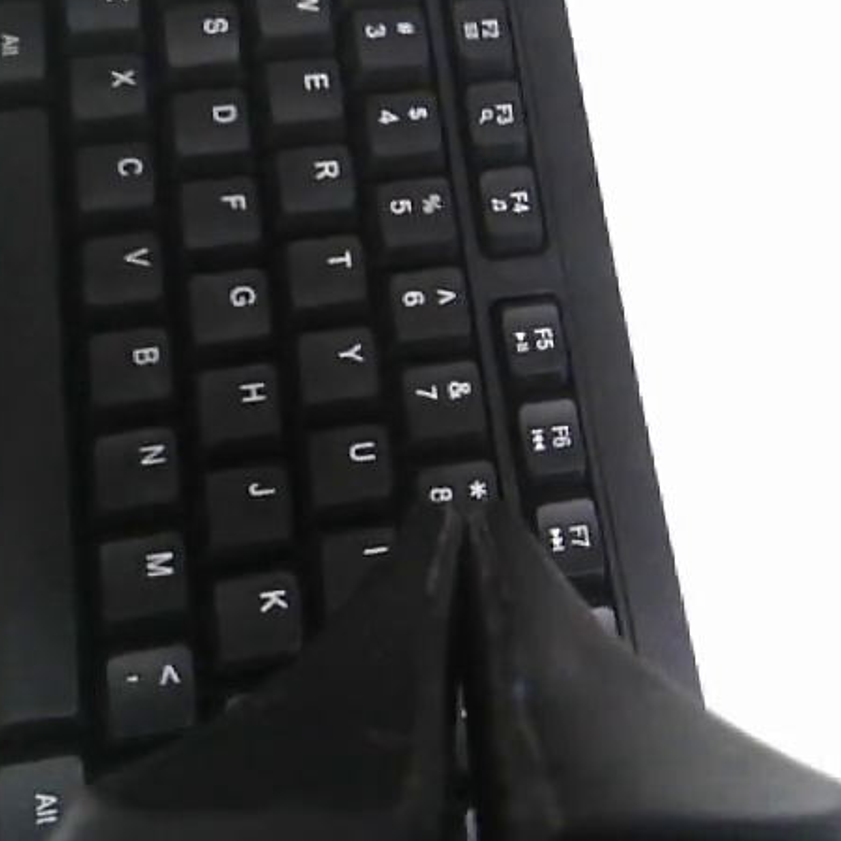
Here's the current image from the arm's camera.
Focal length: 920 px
Input: The keyboard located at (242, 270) — depth, in meters?
Output: 0.179 m
Input: Estimate the sideways and vertical offset of the keyboard from the gripper's line of sight. Give it in meters.
Output: Left by 0.041 m; up by 0.027 m
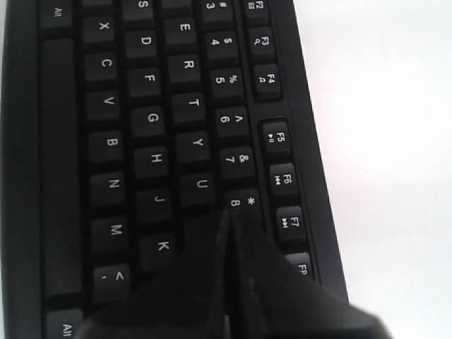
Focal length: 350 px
Input: The keyboard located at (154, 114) — depth, in meters?
Output: 0.157 m
Input: Estimate the sideways and vertical offset of the keyboard from the gripper's line of sight. Give it in meters.
Output: Left by 0.033 m; up by 0.036 m
